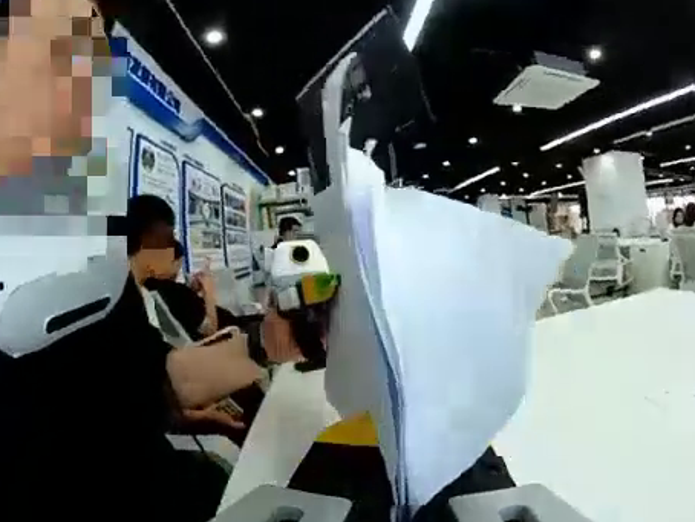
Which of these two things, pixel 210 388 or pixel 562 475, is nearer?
pixel 562 475

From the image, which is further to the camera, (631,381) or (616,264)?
(616,264)

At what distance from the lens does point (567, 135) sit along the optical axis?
12.742 ft

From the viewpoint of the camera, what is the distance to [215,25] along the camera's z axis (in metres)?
2.07

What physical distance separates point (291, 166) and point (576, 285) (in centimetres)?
451.6

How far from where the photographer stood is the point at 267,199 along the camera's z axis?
4.93 metres

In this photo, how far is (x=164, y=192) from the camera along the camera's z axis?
7.032ft

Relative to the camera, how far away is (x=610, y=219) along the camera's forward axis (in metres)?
4.22

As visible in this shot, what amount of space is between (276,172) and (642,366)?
216.52 inches

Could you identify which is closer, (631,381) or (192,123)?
(631,381)

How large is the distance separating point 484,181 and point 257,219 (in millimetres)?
3769

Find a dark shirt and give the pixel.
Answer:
(49, 444)

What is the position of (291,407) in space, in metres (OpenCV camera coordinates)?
(-0.094, 0.227, 0.463)

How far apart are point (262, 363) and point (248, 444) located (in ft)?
0.39

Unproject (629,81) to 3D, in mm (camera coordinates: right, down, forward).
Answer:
(3275, -2256, 2288)

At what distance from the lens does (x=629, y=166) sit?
12.992 feet

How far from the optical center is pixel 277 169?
17.296ft

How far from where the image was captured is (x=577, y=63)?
2.19 m
